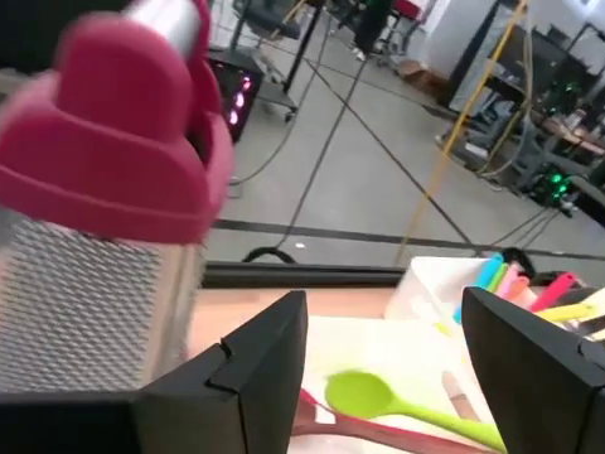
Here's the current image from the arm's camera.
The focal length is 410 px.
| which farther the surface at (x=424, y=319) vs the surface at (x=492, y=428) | the surface at (x=424, y=319) |
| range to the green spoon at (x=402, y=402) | 332 mm |
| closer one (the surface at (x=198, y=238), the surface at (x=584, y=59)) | the surface at (x=198, y=238) |
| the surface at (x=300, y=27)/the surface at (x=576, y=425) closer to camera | the surface at (x=576, y=425) |
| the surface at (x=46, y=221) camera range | 154 mm |
